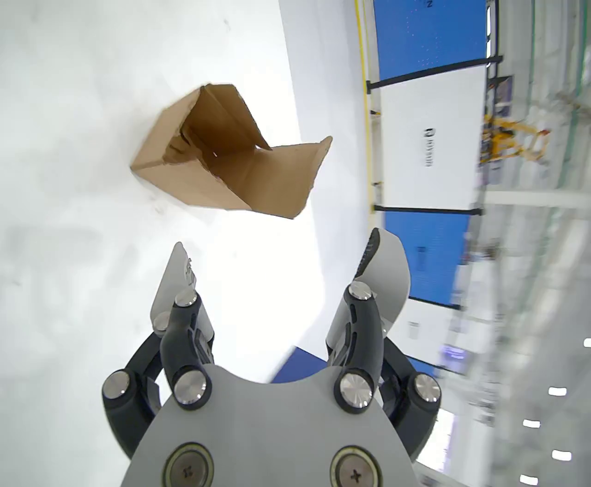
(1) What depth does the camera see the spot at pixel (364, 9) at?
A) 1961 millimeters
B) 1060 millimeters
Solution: A
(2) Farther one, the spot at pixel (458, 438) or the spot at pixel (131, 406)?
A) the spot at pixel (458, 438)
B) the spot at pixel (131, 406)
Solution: A
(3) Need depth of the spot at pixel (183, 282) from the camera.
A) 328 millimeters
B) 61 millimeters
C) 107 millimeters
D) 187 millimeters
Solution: C
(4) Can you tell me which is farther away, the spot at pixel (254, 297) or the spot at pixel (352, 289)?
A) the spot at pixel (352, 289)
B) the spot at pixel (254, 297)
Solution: B
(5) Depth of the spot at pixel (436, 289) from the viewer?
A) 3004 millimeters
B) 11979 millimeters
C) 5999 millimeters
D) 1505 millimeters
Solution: A
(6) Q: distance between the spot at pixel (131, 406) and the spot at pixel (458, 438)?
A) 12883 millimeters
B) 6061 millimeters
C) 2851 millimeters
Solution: B
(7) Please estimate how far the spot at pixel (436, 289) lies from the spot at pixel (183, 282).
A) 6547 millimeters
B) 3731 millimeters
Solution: B
